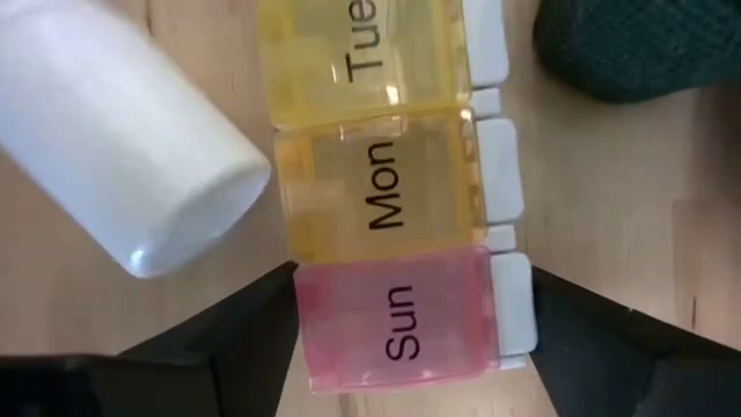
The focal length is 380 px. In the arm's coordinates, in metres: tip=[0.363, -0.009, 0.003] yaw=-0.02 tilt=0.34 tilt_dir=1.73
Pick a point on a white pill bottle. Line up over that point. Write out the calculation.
White pill bottle: at (110, 139)
Going straight down, the gripper lands at: (408, 277)
Error right in the picture ≈ -0.066 m
Error up in the picture ≈ 0.036 m
Picture right, in the arm's axes = (cos(yaw), sin(yaw)) = (cos(-0.02), sin(-0.02)) = (1.000, -0.020)
Picture up, in the arm's axes = (-sin(yaw), cos(yaw)) = (0.020, 1.000)
Move = error right * picture right + error up * picture up = -0.066 * (1.000, -0.020) + 0.036 * (0.020, 1.000) = (-0.065, 0.037) m
New position = tip + move = (0.363, -0.009) + (-0.065, 0.037) = (0.298, 0.028) m
Length of the move = sqrt((-0.065)^2 + 0.037^2) = 0.075 m
Lined up already (within 0.02 m)? 0.075 >= 0.02, so no
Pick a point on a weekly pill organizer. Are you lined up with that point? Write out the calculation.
Weekly pill organizer: at (388, 197)
Going straight down, the gripper lands at: (408, 277)
Error right in the picture ≈ -0.005 m
Error up in the picture ≈ 0.023 m
Picture right, in the arm's axes = (cos(yaw), sin(yaw)) = (cos(-0.02), sin(-0.02)) = (1.000, -0.020)
Picture up, in the arm's axes = (-sin(yaw), cos(yaw)) = (0.020, 1.000)
Move = error right * picture right + error up * picture up = -0.005 * (1.000, -0.020) + 0.023 * (0.020, 1.000) = (-0.005, 0.023) m
New position = tip + move = (0.363, -0.009) + (-0.005, 0.023) = (0.358, 0.014) m
Length of the move = sqrt((-0.005)^2 + 0.023^2) = 0.024 m
Lined up (within 0.02 m)? 0.024 >= 0.02, so no
